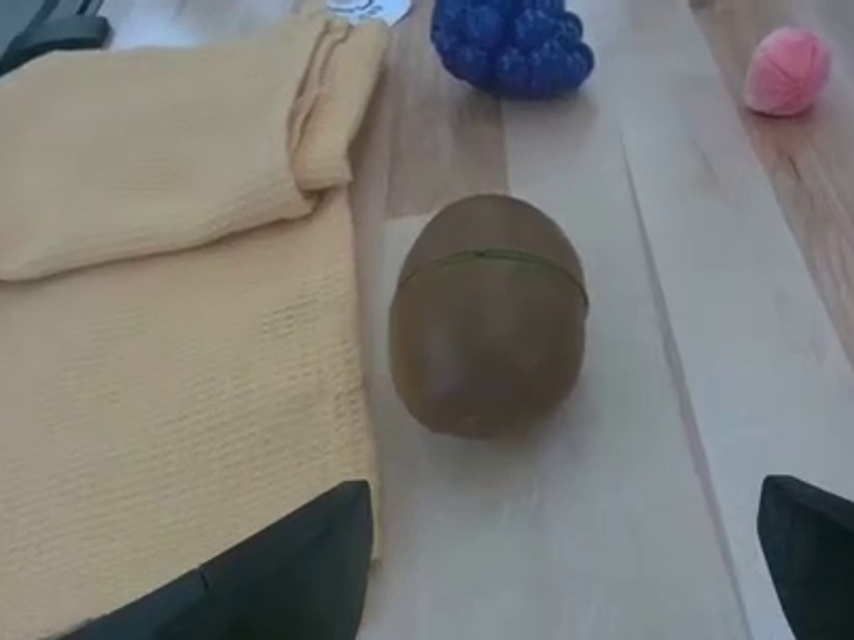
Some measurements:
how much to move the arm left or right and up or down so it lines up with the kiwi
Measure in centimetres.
left: 1.4 cm, up: 1.5 cm
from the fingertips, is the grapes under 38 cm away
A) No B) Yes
B)
